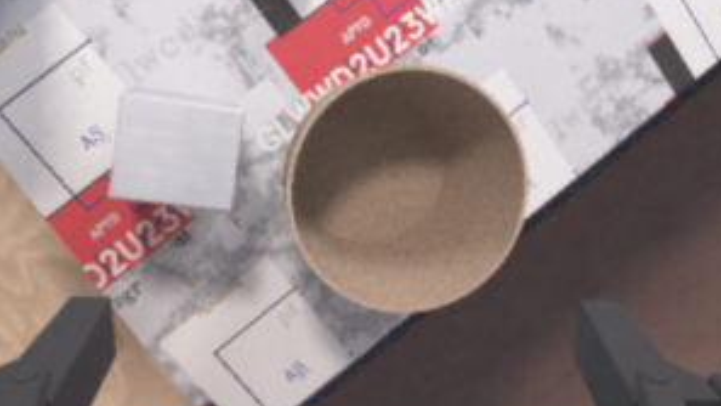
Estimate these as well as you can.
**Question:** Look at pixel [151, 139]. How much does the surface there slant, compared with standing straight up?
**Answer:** ~90 degrees

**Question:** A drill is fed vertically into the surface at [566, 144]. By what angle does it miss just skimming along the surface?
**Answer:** ~90 degrees

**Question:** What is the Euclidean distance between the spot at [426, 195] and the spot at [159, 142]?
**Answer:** ~7 inches

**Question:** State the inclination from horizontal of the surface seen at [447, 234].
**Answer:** ~81 degrees

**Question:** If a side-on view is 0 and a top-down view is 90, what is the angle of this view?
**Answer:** ~75 degrees

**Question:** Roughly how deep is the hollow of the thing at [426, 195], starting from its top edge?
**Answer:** ~4 inches

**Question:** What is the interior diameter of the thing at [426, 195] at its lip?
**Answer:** ~4 inches

